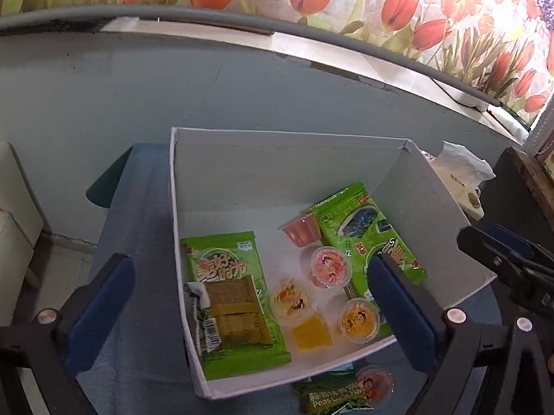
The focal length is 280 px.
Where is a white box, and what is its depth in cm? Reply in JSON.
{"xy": [234, 180], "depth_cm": 29.4}
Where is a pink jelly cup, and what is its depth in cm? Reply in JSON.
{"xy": [302, 230], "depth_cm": 31.3}
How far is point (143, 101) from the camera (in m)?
0.443
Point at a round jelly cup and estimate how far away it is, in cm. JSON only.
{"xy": [320, 271], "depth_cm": 26.9}
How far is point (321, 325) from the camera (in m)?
0.242
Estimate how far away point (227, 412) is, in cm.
17.7
